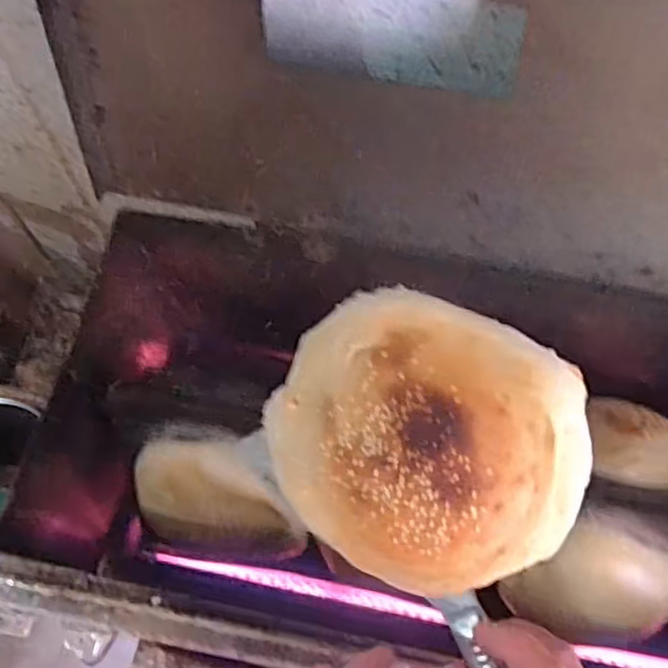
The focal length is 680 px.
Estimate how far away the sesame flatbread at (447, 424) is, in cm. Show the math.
Endpoints: (265, 441), (591, 441)
Real size ~ 14.5 cm
Size in pixels = 591 - 265 = 326 px
Distance from the camera = focal length * real size / size in pixels = 680 * 14.5 / 326 = 30.2 cm
